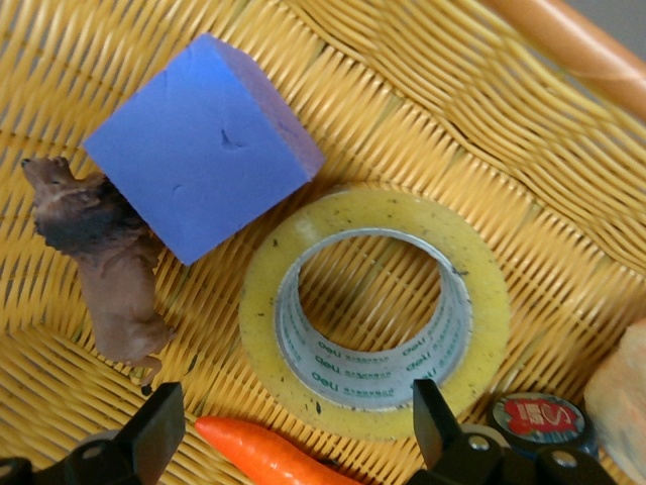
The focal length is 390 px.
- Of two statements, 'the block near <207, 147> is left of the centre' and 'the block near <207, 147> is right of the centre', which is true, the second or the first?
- The first
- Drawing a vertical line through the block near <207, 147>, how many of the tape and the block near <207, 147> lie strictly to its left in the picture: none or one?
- None
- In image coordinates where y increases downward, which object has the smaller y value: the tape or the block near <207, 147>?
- The block
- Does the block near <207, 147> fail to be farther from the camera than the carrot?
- Yes
